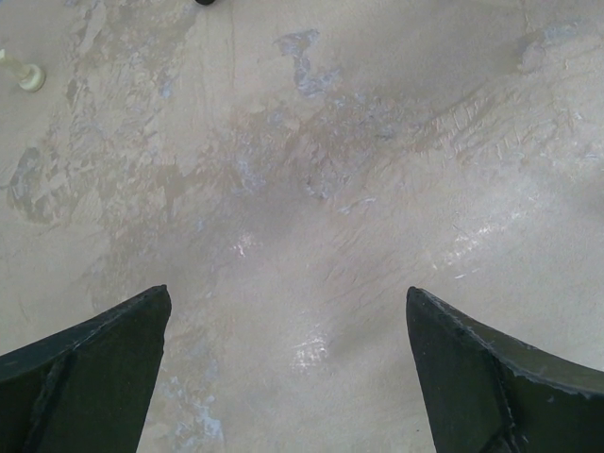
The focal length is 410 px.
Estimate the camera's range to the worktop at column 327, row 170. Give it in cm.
28
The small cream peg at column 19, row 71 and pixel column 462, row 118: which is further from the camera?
small cream peg at column 19, row 71
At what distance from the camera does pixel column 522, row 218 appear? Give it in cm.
24
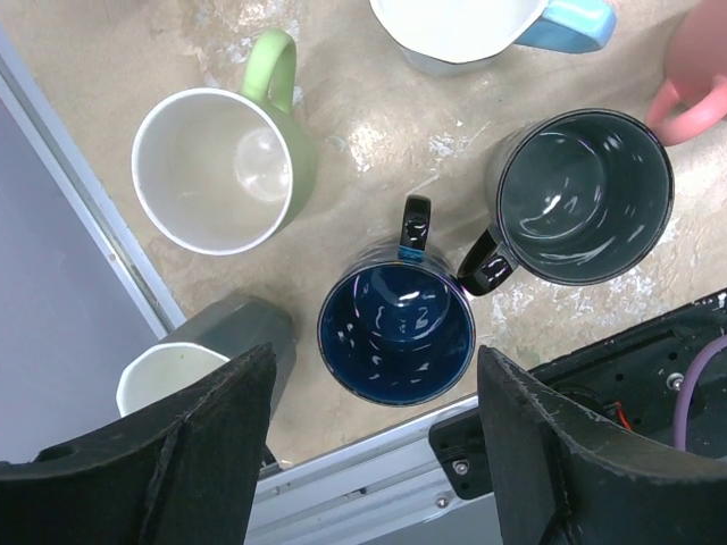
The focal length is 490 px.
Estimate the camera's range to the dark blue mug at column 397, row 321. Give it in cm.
33
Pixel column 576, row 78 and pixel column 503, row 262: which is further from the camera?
pixel column 576, row 78
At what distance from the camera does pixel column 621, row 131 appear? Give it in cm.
24
